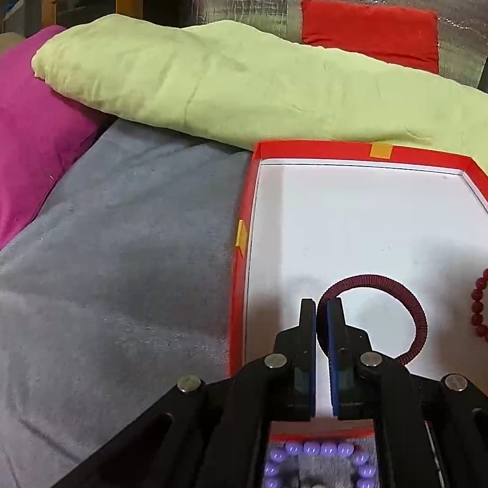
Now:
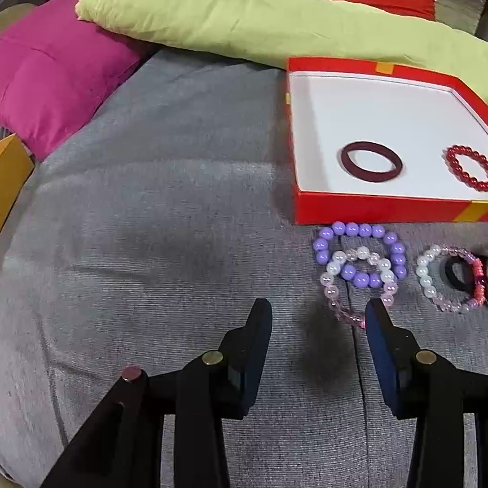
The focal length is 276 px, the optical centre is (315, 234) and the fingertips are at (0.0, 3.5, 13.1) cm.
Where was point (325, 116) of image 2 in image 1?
[297, 228]
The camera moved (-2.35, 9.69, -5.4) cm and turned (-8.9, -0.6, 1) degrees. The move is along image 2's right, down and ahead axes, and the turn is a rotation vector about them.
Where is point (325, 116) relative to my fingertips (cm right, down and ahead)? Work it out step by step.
Same point in image 1: (297, 228)
Lens distortion: too large to triangulate
Depth by eye ≈ 26.8 cm
Right of the camera ≈ 1.0 cm
Down from the camera ≈ -12.3 cm
From the fingertips = (right, down, depth) - fingertips = (1.0, -12.3, 26.8) - (0.0, 3.5, 13.1) = (1.0, -15.8, 13.7) cm
Would closing now pinch that exact spot? no
